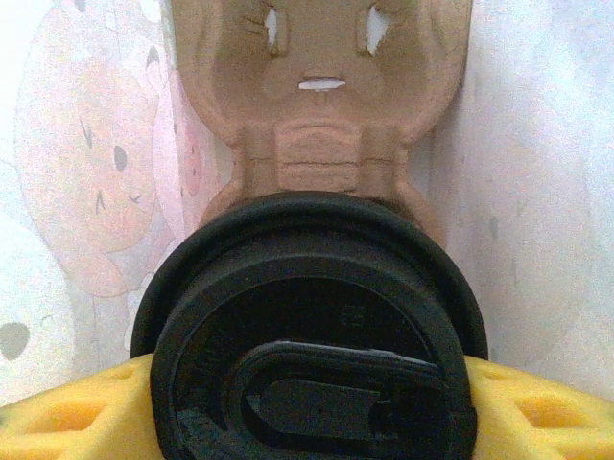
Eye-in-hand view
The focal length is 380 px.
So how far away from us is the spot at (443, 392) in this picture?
0.076 meters

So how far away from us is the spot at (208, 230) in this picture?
0.086 meters

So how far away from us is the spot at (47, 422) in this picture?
0.069 meters

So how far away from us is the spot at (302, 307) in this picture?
0.078 meters

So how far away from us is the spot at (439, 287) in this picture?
0.090 meters

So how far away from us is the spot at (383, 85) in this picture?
0.170 meters

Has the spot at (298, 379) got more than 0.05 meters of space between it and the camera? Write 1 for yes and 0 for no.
1

